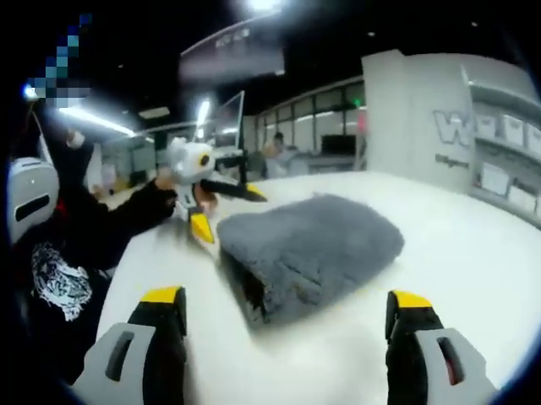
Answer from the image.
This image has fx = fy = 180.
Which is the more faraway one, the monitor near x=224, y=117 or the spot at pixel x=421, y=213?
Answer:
the monitor near x=224, y=117
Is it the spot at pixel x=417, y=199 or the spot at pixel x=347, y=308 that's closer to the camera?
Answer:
the spot at pixel x=347, y=308
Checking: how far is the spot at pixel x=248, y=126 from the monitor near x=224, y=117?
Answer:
approximately 5.422 m
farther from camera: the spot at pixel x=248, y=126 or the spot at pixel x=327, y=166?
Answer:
the spot at pixel x=248, y=126
